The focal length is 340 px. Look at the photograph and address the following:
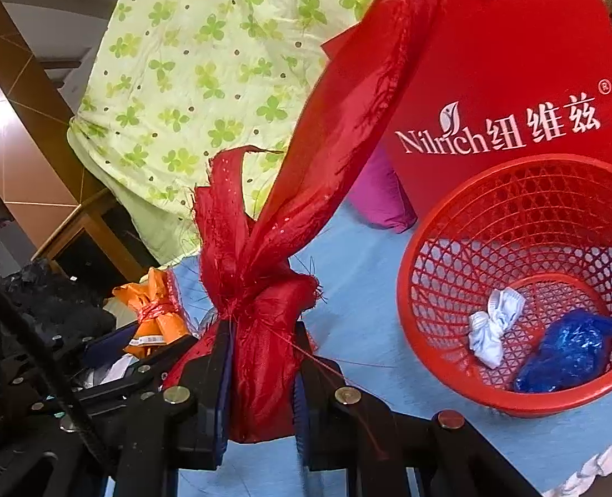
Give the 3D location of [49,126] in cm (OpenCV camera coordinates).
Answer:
(-106.2, -51.9, 106.5)

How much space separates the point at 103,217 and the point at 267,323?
4.379ft

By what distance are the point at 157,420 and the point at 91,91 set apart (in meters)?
1.50

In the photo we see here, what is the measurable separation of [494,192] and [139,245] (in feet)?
4.44

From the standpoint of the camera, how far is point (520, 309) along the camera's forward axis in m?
0.31

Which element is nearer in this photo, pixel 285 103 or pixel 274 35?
pixel 274 35

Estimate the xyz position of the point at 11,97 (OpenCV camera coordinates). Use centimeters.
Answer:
(-116.8, -61.9, 88.5)

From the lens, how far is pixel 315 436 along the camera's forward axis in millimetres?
69

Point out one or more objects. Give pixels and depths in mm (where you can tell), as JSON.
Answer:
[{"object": "crumpled blue wad", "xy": [568, 353]}, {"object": "crumpled white scrap", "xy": [496, 330], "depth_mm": 301}, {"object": "knotted red gauzy ribbon bow", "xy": [257, 308], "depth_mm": 106}, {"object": "red plastic mesh basket", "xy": [540, 285]}]

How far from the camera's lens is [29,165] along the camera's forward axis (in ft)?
3.26

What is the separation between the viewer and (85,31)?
8.455ft

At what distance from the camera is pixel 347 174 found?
0.318 feet

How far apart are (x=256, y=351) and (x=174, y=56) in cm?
128.0

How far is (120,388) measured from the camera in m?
0.14

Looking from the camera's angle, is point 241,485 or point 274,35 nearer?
point 241,485

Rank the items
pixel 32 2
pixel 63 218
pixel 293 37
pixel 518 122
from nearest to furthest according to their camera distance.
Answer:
pixel 518 122 < pixel 293 37 < pixel 63 218 < pixel 32 2

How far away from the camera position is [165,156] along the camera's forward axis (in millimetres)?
1164

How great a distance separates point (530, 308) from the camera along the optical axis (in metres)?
0.31
